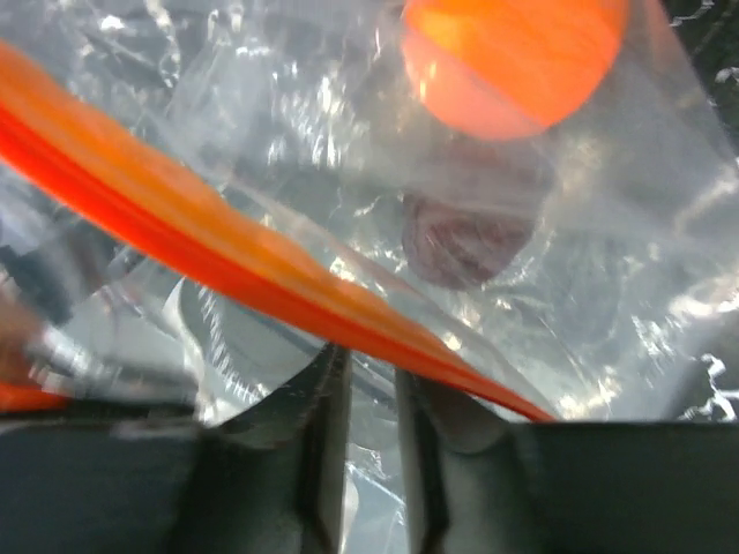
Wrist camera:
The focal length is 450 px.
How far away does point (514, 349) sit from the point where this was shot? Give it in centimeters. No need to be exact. 29
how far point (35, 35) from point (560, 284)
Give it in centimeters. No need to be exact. 42
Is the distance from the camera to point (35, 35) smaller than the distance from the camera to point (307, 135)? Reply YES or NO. NO.
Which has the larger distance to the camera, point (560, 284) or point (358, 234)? point (358, 234)
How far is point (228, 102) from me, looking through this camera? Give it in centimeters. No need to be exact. 29
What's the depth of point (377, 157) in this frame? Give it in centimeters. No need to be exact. 26
